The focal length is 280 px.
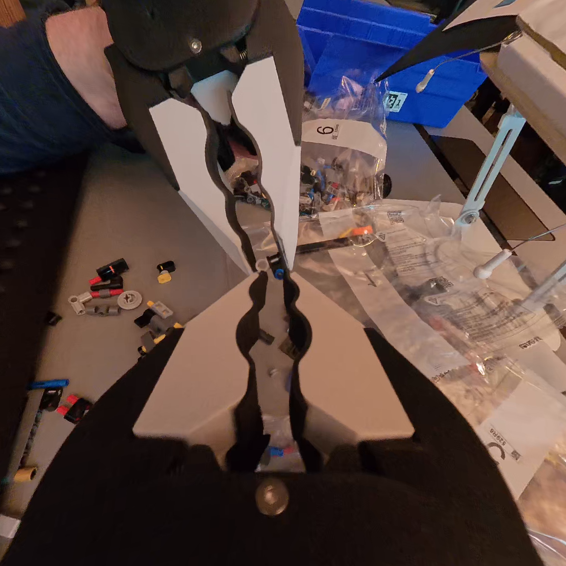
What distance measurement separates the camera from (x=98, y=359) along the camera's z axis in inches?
8.19

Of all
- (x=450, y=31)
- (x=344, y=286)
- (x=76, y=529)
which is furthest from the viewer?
(x=450, y=31)

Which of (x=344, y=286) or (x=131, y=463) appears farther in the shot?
(x=344, y=286)

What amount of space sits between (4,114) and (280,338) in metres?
0.284

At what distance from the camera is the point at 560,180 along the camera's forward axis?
195.1 centimetres

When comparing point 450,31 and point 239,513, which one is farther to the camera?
point 450,31

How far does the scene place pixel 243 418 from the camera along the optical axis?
6.9 cm

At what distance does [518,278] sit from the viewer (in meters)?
0.358

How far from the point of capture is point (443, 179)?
46.3 cm

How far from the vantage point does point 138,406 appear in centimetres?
6.6

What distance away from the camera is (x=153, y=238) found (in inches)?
11.18

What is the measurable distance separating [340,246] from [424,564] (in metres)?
0.288

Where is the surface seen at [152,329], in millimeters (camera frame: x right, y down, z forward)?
(-108, 39, 227)

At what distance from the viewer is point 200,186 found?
151 mm

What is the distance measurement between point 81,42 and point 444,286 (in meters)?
0.359

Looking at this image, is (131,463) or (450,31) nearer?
(131,463)

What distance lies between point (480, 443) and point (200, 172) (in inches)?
6.09

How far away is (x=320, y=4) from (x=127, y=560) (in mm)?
755

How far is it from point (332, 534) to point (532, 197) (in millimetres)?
623

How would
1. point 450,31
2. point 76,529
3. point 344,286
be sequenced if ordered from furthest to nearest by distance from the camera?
point 450,31
point 344,286
point 76,529

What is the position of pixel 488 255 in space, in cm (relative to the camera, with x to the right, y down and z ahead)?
(24.0, -2.9, 34.3)

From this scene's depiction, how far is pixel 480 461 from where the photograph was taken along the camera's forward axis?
57 millimetres

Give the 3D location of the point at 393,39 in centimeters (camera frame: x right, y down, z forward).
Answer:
(21.9, -48.4, 60.9)
